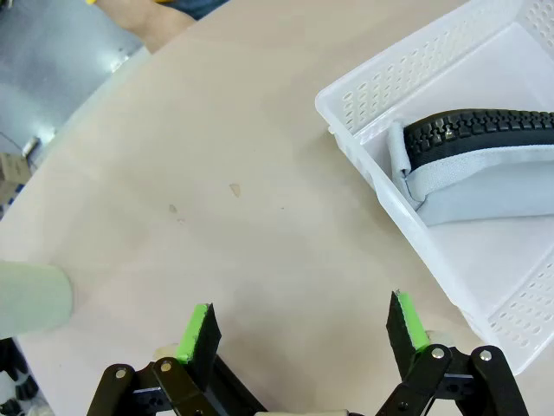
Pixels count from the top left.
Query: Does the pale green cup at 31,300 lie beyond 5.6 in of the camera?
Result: Yes
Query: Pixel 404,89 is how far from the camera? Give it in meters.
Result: 0.228 m or so.
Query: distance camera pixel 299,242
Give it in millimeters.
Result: Depth: 246 mm.
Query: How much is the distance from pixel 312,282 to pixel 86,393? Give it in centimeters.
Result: 28.8 cm or so.
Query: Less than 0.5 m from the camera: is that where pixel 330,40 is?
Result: Yes
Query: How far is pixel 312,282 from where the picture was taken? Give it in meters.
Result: Pixel 312,282 sits about 0.240 m away.
